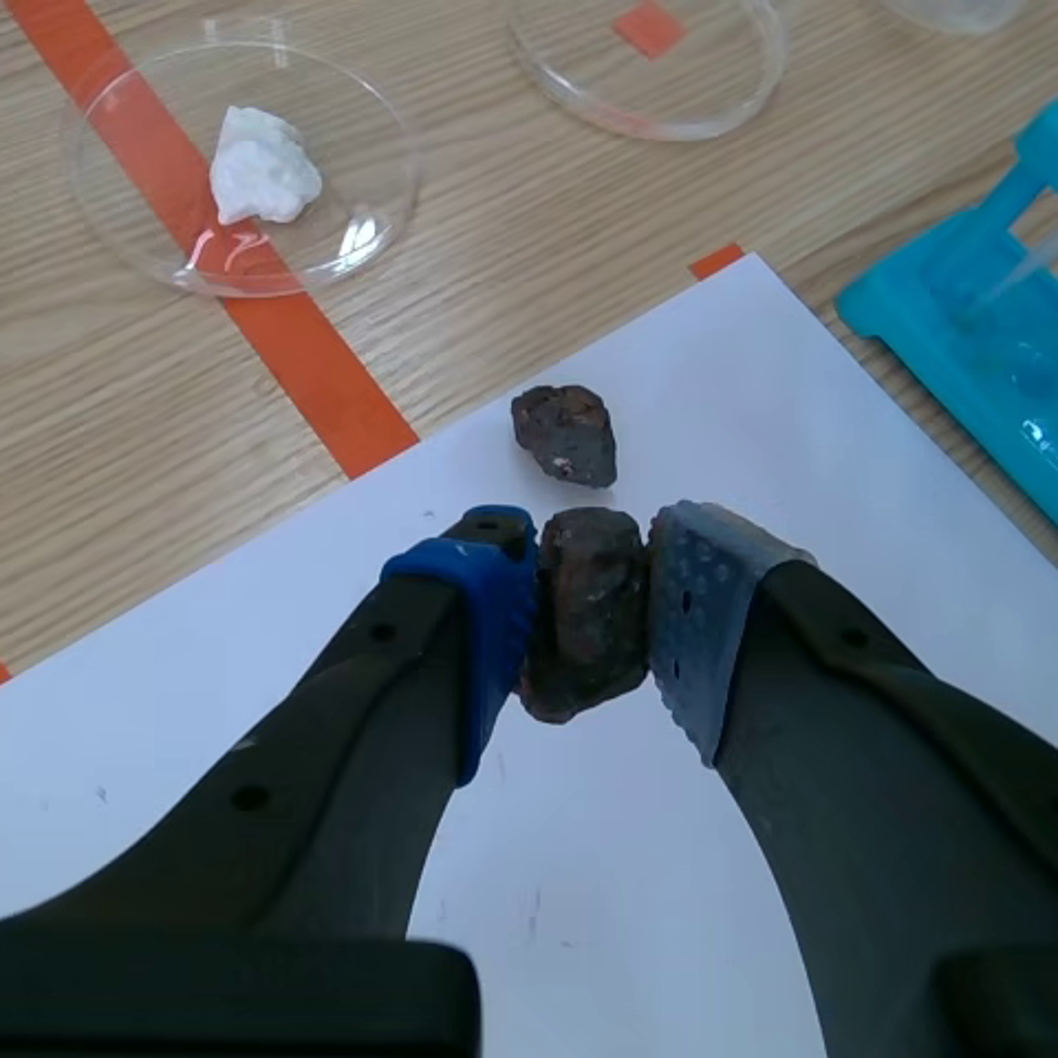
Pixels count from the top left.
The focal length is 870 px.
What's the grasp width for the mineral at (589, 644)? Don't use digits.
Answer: nineteen millimetres
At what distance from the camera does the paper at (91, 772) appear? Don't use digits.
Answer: one hundred sixty-nine millimetres
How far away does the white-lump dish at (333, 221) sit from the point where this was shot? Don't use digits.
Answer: two hundred thirty-two millimetres
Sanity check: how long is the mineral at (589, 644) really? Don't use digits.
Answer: thirty-five millimetres
